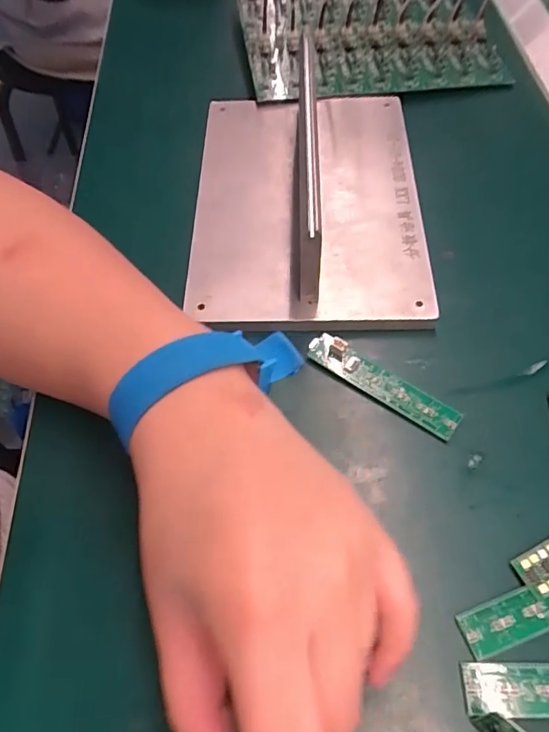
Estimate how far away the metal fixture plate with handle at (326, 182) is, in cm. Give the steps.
Opposite edges: (307, 36), (307, 330)
Real size ≈ 17.2 cm
Size in the image = 330 - 36 = 294 px
Focal length ≈ 520 px
Depth = focal length · real size / size in the image = 520 · 17.2 / 294 = 30.4 cm
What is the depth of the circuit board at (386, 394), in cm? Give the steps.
Opposite edges: (312, 341), (456, 430)
Real size ≈ 8.7 cm
Size in the image = √((456 - 312)² + (430 - 341)²) = 169 px
Depth = focal length · real size / size in the image = 520 · 8.7 / 169 = 26.8 cm
